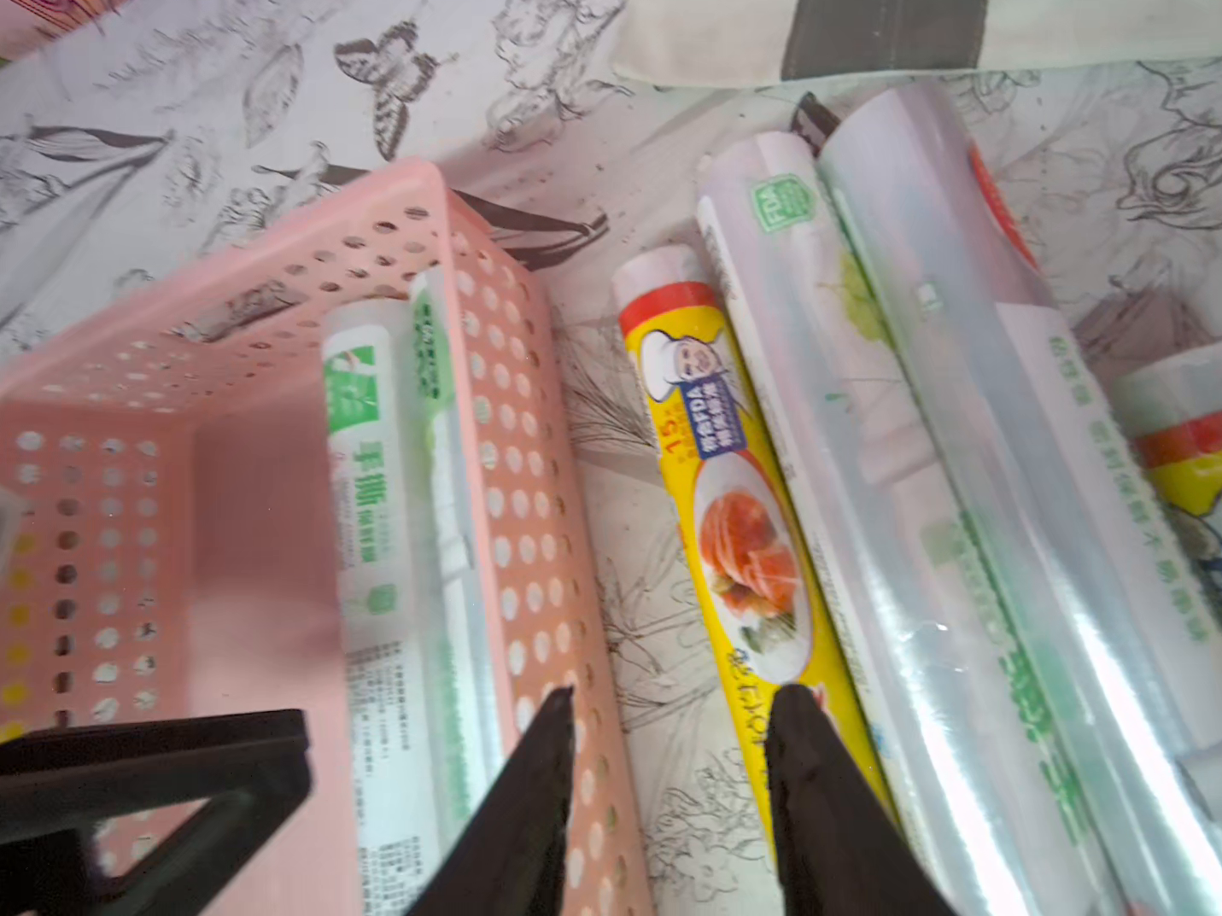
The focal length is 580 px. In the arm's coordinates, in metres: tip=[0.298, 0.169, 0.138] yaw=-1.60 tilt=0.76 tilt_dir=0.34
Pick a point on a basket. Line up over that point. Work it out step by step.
Basket: at (252, 440)
Going straight down, the gripper lands at: (773, 638)
Error right in the picture ≈ -0.288 m
Error up in the picture ≈ 0.076 m
Picture right, in the arm's axes = (cos(yaw), sin(yaw)) = (cos(-1.60), sin(-1.60)) = (-0.029, -1.000)
Picture up, in the arm's axes = (-sin(yaw), cos(yaw)) = (1.000, -0.029)
Move = error right × picture right + error up × picture up = -0.288 × (-0.029, -1.000) + 0.076 × (1.000, -0.029) = (0.084, 0.286) m
Target = tip + move = (0.298, 0.169) + (0.084, 0.286) = (0.382, 0.455) m
Length of the move = √(0.084² + 0.286²) = 0.298 m
Lined up to begin with (within 0.02 m)? 0.298 ≥ 0.02, so no
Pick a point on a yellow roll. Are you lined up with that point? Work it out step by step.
Yellow roll: at (721, 494)
Going straight down, the gripper lands at: (773, 638)
Error right in the picture ≈ -0.016 m
Error up in the picture ≈ 0.042 m
Picture right, in the arm's axes = (cos(yaw), sin(yaw)) = (cos(-1.60), sin(-1.60)) = (-0.029, -1.000)
Picture up, in the arm's axes = (-sin(yaw), cos(yaw)) = (1.000, -0.029)
Move = error right × picture right + error up × picture up = -0.016 × (-0.029, -1.000) + 0.042 × (1.000, -0.029) = (0.042, 0.015) m
Target = tip + move = (0.298, 0.169) + (0.042, 0.015) = (0.340, 0.184) m
Length of the move = √(0.042² + 0.015²) = 0.045 m
Lined up (within 0.02 m)? 0.045 ≥ 0.02, so no
